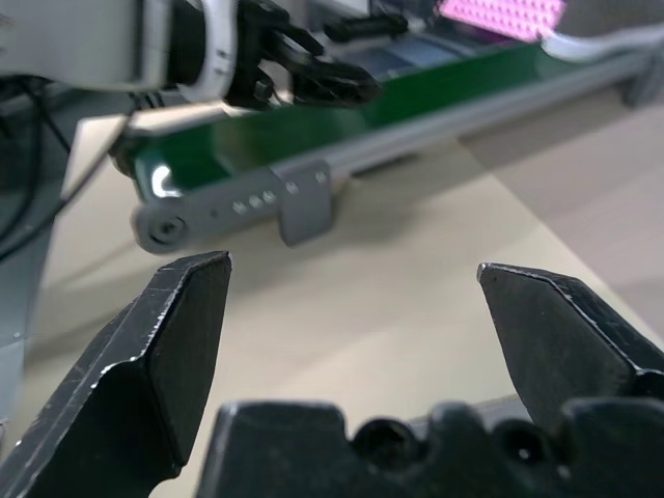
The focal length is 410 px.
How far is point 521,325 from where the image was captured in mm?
86

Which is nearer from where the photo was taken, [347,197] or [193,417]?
[193,417]

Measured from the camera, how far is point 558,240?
0.33 metres

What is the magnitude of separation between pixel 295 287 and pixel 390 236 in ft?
0.30

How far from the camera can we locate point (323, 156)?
0.30 metres

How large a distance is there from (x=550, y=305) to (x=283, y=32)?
239 mm

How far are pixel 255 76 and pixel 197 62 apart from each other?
36mm

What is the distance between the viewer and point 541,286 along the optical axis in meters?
0.08

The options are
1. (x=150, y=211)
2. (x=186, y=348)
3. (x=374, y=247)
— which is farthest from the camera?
(x=374, y=247)

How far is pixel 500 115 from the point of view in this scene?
14.89 inches

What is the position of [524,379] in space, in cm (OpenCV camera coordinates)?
(4.0, 2.7, 8.4)

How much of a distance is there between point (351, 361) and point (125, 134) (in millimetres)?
234

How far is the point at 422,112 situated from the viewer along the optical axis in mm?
341

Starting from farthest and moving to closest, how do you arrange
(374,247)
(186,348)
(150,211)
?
(374,247), (150,211), (186,348)

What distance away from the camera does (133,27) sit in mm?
207

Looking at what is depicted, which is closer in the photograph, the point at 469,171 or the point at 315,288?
the point at 315,288

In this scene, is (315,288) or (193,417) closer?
(193,417)

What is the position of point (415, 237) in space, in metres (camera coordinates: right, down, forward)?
(0.070, -0.010, 0.333)

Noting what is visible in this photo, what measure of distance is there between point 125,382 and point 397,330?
0.23m

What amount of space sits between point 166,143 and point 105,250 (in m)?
0.10

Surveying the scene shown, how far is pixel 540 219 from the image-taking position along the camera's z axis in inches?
13.65

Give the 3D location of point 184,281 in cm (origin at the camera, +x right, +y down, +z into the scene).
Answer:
(-2.6, 0.6, 7.3)

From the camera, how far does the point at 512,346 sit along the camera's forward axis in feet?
0.29
